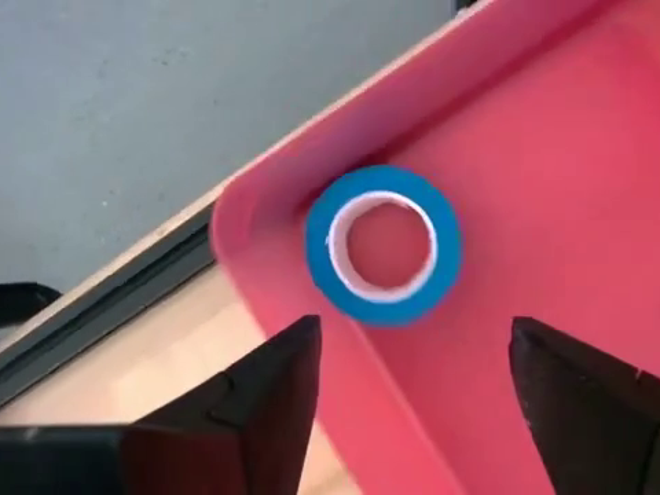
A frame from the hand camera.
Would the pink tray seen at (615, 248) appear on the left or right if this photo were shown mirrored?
Left

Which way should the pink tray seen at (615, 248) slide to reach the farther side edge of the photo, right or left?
Left

